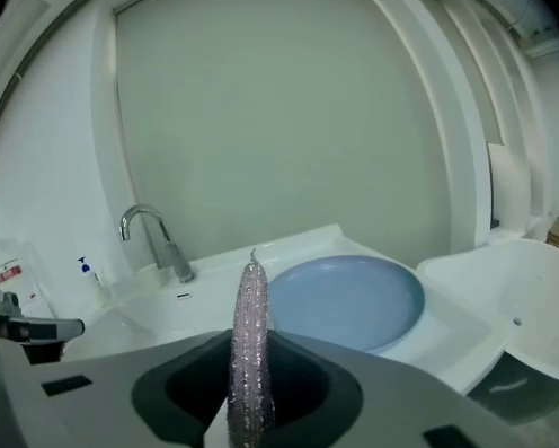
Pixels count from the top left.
shallower of the point at column 404, row 200 and the point at column 218, row 138: the point at column 218, row 138
shallower of the point at column 161, row 172 and the point at column 250, row 322: the point at column 250, row 322
shallower of the point at column 258, row 146 and the point at column 286, row 289: the point at column 286, row 289
camera-to-point at column 242, row 239 distance: 67.2 cm
measured distance the point at column 250, row 322 to the point at column 286, row 289: 22.9 cm
3D dist the point at column 258, row 146 to the point at column 218, row 138: 16.1 cm
